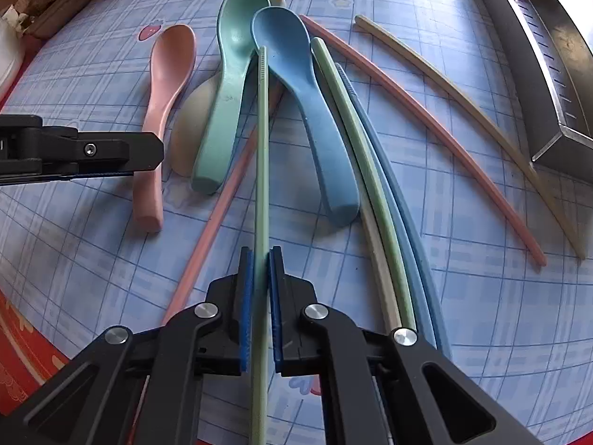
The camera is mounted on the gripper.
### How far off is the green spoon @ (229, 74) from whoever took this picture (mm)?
About 155 millimeters.

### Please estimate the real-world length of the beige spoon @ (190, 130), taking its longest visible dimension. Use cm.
About 5.4 centimeters.

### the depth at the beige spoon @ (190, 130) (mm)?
About 151 millimeters.

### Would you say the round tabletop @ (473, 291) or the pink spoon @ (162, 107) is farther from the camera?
The pink spoon.

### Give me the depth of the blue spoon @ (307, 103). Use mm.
About 139 millimeters.

